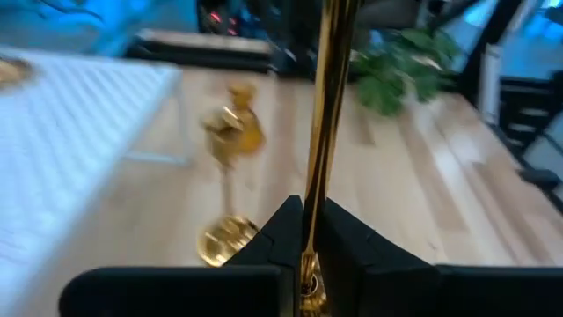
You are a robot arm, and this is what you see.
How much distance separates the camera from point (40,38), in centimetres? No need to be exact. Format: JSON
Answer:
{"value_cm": 264}
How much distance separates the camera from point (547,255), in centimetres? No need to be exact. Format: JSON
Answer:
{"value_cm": 35}
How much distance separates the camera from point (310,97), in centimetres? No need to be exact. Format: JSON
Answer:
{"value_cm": 60}
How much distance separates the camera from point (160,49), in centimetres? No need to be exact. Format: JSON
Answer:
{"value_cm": 66}
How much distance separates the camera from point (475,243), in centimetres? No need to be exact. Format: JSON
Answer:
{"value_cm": 35}
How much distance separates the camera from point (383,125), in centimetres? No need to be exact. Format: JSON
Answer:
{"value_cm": 54}
